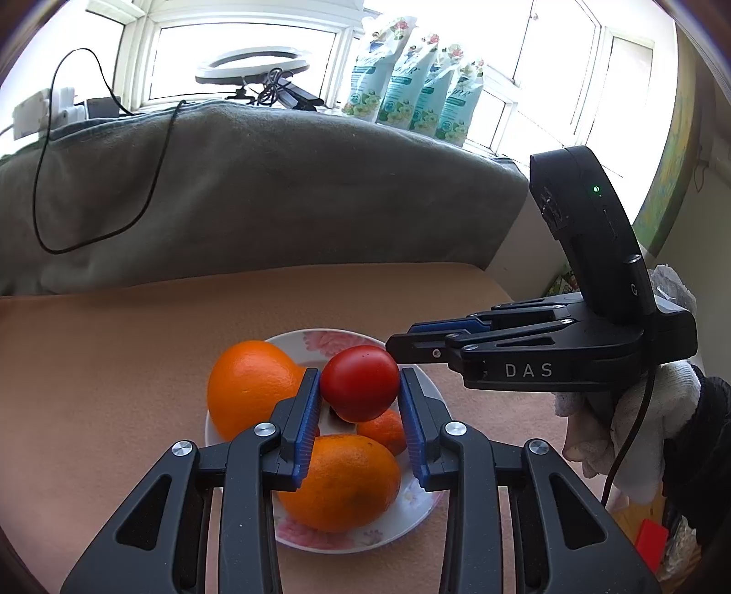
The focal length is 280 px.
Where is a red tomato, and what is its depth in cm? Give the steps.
Location: (359, 382)
Opposite edges: (332, 407), (390, 356)
Size in pixels = √((390 - 332)² + (407 - 356)²) = 77 px
Real size ≈ 3.0 cm
Distance = focal length × real size / size in pixels = 280 × 3.0 / 77 = 10.9 cm
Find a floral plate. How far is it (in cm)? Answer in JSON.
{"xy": [308, 347], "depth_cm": 23.4}
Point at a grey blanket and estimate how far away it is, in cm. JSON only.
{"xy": [257, 188], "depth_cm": 23.3}
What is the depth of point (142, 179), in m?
0.18
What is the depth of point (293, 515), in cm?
11.8
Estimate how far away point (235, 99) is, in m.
0.44
